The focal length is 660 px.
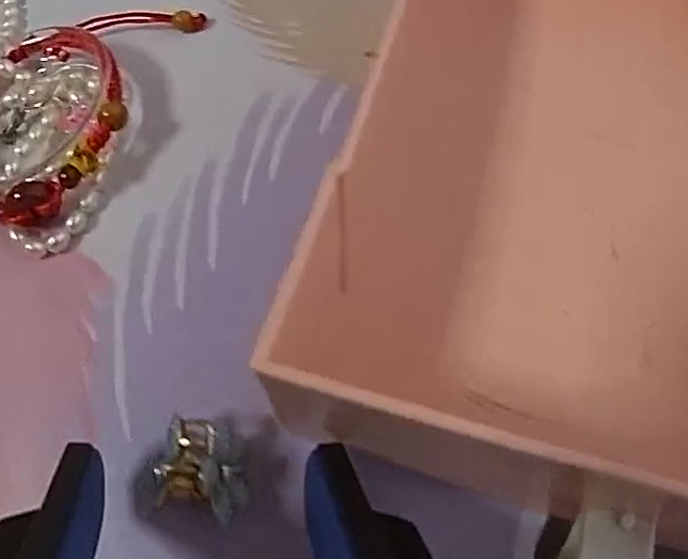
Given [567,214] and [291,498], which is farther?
[567,214]

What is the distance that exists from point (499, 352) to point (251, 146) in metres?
0.078

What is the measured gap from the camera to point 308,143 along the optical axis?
0.162 meters

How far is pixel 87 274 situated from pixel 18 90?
0.221 feet

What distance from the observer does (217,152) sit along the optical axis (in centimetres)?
16.2

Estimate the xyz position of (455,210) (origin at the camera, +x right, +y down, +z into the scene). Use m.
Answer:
(0.026, -0.016, 0.149)

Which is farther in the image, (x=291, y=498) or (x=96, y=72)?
(x=96, y=72)

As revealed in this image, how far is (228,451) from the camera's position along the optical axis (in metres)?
0.130

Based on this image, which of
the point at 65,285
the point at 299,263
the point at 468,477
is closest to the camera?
the point at 299,263

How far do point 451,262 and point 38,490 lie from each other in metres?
0.105

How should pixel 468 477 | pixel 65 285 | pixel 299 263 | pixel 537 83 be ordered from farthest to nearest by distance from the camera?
1. pixel 537 83
2. pixel 65 285
3. pixel 468 477
4. pixel 299 263

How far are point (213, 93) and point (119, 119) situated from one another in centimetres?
2.9

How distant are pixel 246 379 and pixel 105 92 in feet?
0.271

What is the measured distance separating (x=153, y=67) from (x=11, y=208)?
0.059 metres

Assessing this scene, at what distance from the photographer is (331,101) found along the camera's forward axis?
0.168m

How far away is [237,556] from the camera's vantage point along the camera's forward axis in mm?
124

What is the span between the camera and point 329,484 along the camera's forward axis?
3.99 inches

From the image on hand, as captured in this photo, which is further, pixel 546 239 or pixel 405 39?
pixel 546 239

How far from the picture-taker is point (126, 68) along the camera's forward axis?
0.175 m

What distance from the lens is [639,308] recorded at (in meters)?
0.143

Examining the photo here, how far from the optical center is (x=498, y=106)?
6.44 inches

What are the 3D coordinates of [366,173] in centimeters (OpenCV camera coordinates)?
(0.4, -1.8, 11.3)

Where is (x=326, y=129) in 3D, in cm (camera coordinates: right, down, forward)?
(-0.4, -3.8, 16.4)
